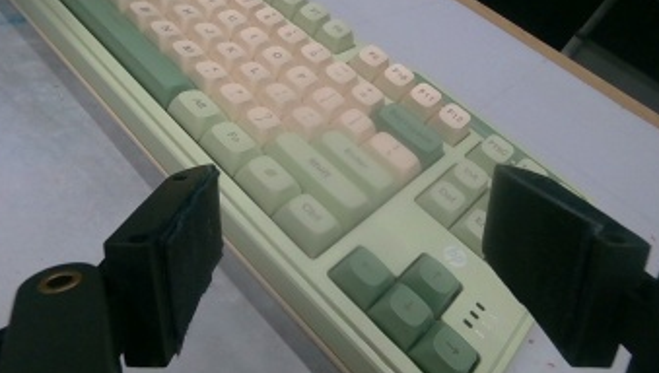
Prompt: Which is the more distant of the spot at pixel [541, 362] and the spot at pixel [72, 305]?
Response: spot at pixel [541, 362]

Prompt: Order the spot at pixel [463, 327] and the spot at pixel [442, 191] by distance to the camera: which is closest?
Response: spot at pixel [463, 327]

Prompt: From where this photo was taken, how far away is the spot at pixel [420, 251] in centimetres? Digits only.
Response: 17.0

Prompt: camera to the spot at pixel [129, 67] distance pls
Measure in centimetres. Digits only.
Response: 19.3

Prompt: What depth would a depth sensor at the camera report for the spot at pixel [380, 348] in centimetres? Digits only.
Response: 13.9

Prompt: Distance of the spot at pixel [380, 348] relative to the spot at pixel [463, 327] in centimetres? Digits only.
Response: 3.5

